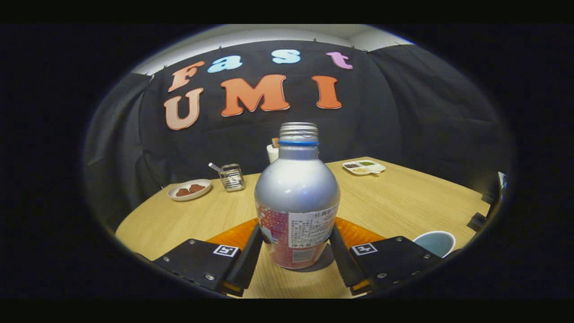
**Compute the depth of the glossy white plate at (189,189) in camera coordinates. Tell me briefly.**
Depth: 47.8 centimetres.

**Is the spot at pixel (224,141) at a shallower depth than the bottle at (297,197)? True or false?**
false

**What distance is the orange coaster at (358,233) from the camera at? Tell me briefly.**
I'd estimate 9.2 centimetres.

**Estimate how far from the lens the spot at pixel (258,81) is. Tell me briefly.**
That's 59.0 centimetres.

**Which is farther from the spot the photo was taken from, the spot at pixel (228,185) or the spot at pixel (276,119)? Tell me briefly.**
The spot at pixel (276,119), I'd say.

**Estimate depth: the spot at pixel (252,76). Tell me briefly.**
The depth is 57.6 centimetres.

